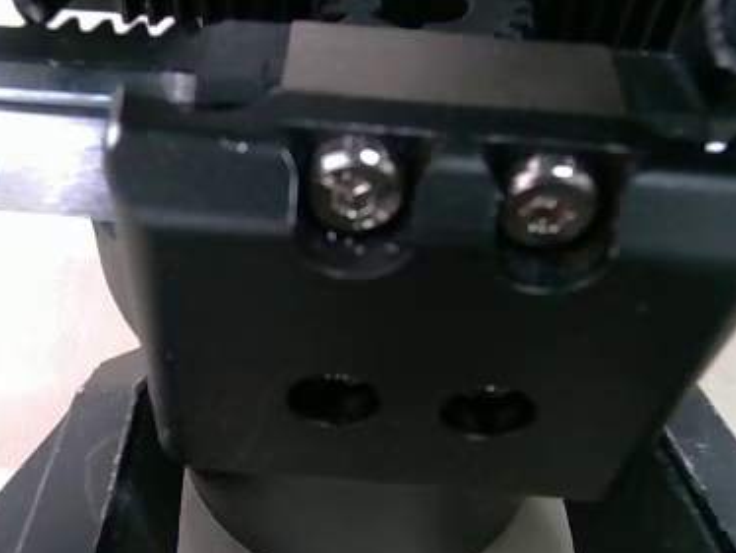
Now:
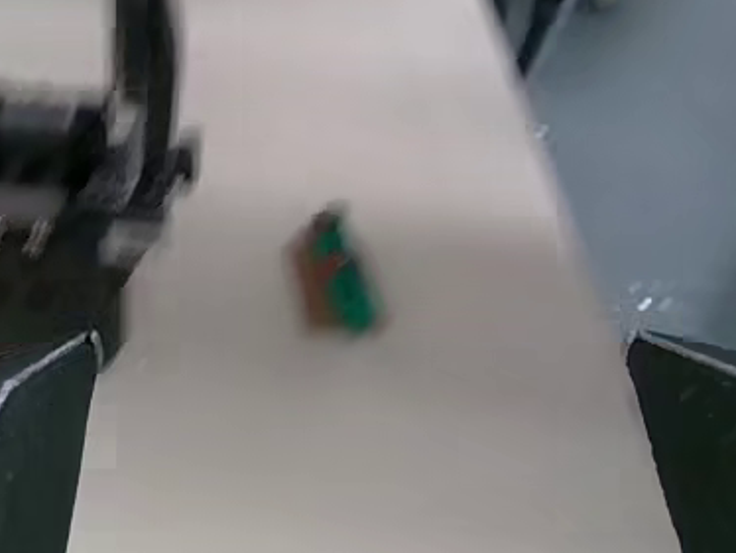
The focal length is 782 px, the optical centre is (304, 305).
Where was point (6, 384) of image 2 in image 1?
on the gripper
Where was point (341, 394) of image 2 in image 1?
out of view
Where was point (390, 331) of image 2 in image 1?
out of view
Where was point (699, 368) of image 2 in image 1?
on the gripper
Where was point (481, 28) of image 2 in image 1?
out of view
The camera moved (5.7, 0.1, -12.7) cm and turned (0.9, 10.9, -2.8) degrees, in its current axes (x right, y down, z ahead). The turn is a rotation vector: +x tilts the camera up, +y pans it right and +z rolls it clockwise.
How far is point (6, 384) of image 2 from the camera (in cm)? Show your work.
In image 1: it moves with the camera, so can't triangulate
Estimated depth ≈ 7.5 cm
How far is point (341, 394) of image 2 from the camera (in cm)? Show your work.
In image 1: out of view, so can't triangulate
Estimated depth ≈ 23.7 cm
